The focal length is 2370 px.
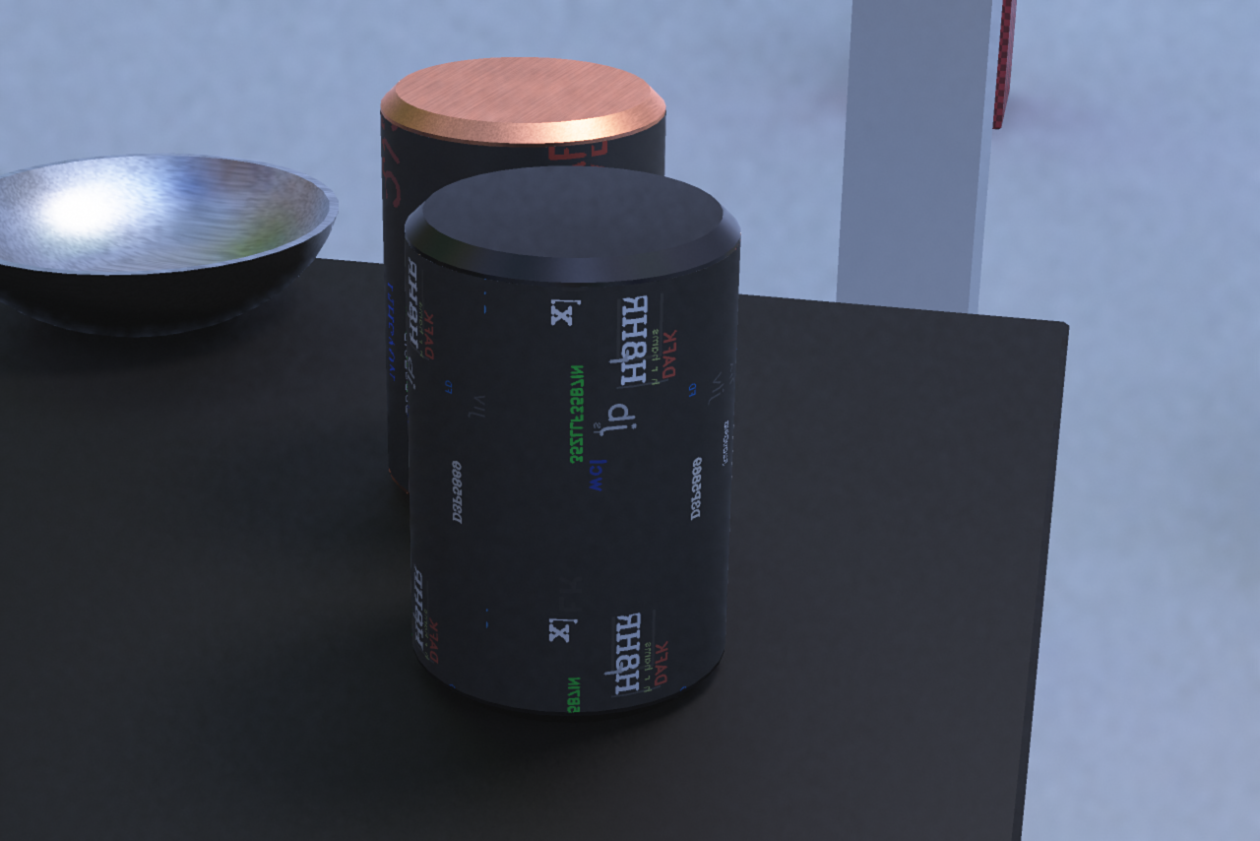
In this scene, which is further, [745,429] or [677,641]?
[745,429]

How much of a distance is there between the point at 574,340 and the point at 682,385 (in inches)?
1.11

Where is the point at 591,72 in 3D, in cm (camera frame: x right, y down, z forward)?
(-1.0, -9.2, 63.1)

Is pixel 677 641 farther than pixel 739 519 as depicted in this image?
No

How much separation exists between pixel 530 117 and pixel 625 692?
150mm

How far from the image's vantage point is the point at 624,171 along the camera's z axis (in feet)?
1.80

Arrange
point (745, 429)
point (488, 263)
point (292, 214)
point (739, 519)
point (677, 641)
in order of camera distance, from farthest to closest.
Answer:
point (292, 214), point (745, 429), point (739, 519), point (677, 641), point (488, 263)

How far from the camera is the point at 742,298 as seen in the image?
31.25 inches

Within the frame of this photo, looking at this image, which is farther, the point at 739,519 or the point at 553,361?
the point at 739,519

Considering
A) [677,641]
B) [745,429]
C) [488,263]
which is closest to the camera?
[488,263]

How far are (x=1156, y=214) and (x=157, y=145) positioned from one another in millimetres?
1432

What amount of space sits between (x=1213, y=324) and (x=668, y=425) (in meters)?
2.45

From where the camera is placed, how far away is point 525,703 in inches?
20.79

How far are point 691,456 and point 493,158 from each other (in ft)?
0.36

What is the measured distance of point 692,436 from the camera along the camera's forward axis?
514 mm

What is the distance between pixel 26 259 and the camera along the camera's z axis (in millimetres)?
786

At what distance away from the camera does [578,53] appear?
401.7 centimetres

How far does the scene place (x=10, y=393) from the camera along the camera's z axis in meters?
0.71

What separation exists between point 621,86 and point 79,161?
0.27 metres

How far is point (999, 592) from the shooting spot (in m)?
0.60

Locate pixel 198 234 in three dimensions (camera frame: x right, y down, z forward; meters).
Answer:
(-0.148, -0.063, 0.812)

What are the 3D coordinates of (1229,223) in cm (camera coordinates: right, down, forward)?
(81.4, -26.8, 321.9)

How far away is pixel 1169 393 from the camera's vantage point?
264.4 cm
